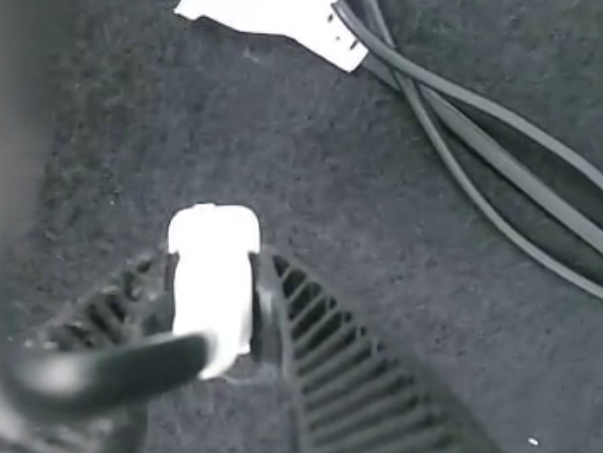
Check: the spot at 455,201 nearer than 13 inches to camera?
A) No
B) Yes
B)
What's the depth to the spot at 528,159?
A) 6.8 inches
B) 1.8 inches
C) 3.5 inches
A)
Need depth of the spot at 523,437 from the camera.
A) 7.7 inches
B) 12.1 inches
A)
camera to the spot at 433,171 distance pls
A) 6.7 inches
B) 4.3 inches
A)
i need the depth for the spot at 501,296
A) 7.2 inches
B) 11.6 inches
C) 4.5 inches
A)
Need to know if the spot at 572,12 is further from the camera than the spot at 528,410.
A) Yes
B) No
B)
